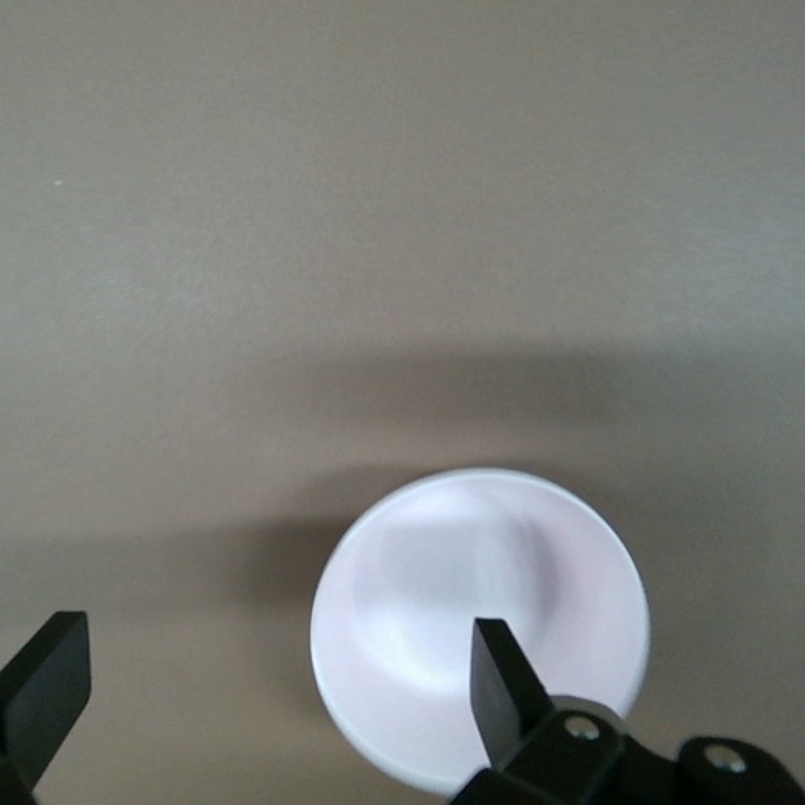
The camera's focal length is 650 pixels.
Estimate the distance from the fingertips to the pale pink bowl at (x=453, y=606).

12.6 centimetres

